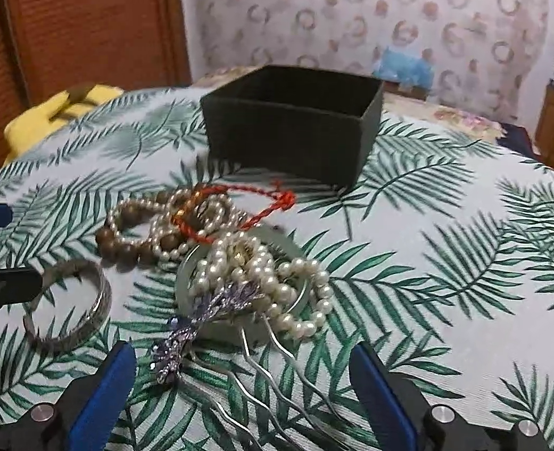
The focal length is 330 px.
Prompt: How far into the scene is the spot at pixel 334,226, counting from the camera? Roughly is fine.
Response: 21cm.

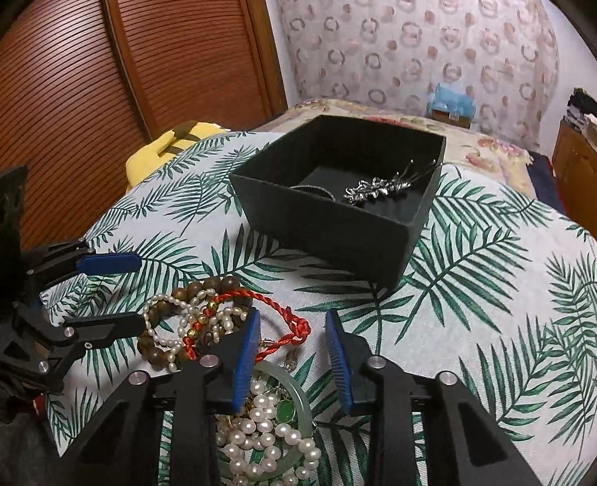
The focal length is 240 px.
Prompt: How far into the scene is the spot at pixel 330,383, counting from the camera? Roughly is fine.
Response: 11cm.

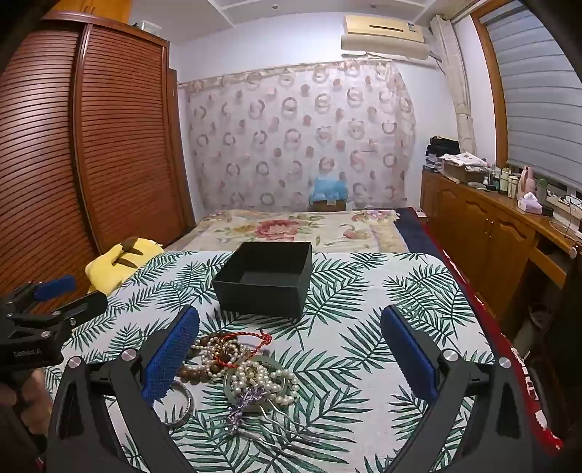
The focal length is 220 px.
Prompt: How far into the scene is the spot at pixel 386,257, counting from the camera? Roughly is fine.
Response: 41cm.

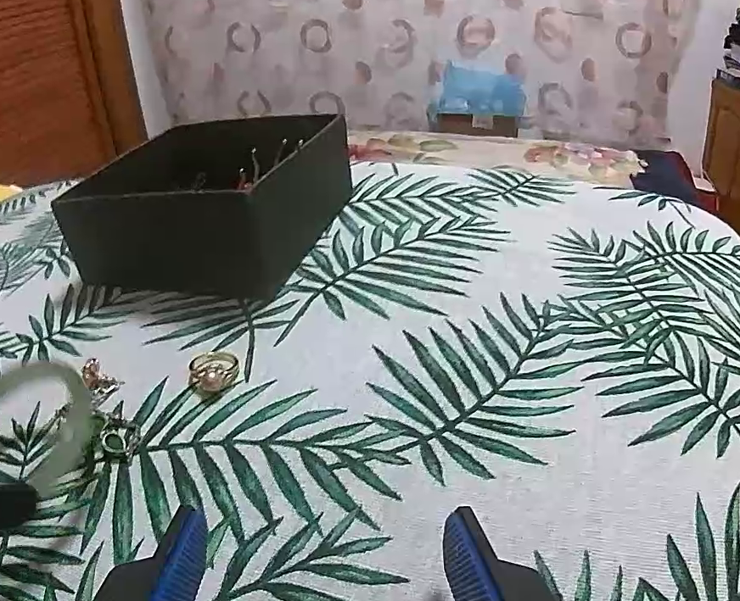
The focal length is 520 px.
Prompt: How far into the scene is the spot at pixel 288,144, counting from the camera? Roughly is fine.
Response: 32cm.

